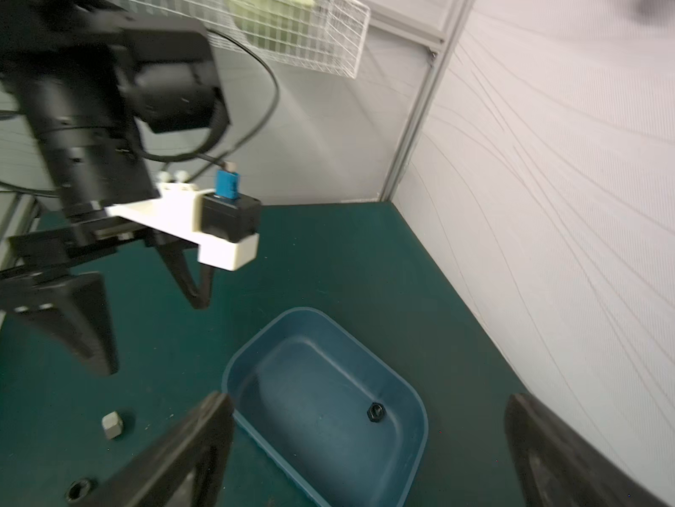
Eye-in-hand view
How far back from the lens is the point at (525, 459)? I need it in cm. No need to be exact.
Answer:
8 cm
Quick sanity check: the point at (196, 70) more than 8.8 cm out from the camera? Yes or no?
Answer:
yes
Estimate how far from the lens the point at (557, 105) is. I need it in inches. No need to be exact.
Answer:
17 in
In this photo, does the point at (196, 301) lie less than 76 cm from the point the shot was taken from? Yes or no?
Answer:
yes
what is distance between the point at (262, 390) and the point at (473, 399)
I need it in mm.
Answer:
359 mm
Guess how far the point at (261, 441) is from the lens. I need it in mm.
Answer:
345 mm
